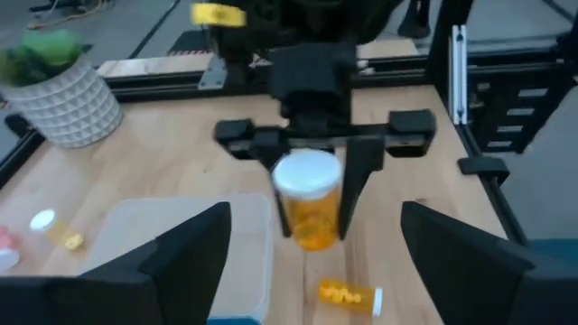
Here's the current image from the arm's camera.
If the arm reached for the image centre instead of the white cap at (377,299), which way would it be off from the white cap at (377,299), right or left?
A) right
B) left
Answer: B
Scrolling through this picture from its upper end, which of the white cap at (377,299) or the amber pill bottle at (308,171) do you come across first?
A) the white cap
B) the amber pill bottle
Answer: B
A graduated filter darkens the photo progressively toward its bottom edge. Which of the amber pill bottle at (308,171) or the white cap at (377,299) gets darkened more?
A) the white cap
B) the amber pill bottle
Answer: A
